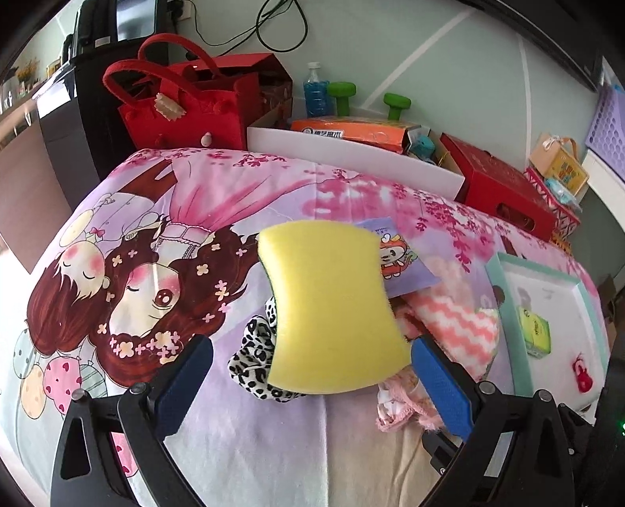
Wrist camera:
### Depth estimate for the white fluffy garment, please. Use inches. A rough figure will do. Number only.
White fluffy garment not found

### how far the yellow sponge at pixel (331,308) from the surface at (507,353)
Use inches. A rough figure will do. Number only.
9

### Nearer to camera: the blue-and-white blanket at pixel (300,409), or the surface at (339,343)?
Not in view

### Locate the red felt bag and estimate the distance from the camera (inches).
(181,103), 13 inches

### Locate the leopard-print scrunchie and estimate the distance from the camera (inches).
(252,364), 6 inches

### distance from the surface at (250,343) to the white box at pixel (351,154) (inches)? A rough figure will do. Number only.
13

